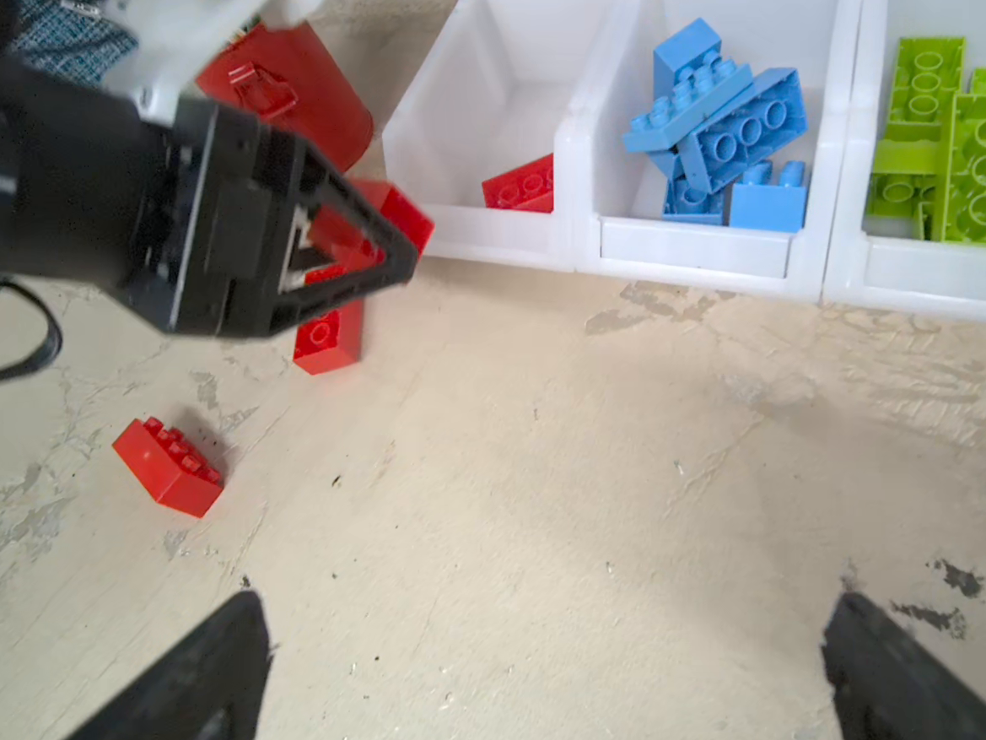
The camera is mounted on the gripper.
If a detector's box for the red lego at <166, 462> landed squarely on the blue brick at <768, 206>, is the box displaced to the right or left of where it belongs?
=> Right.
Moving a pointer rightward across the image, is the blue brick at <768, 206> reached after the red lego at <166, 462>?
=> Yes.
